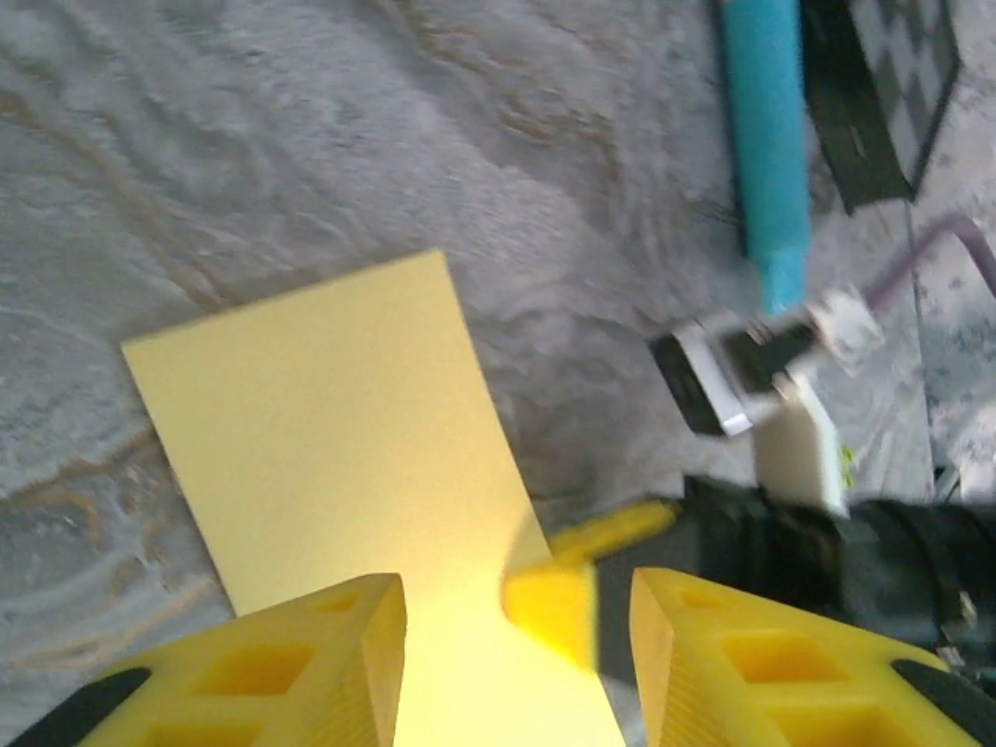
Question: Given the gripper's current pointing direction, how far ahead of the fingertips is the paper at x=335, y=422?
A: 85 millimeters
B: 49 millimeters
C: 29 millimeters
D: 146 millimeters
Answer: A

Question: Is the robot's tool lined up with the paper, allowing 20 millimeters of error?
A: Yes
B: No
Answer: B

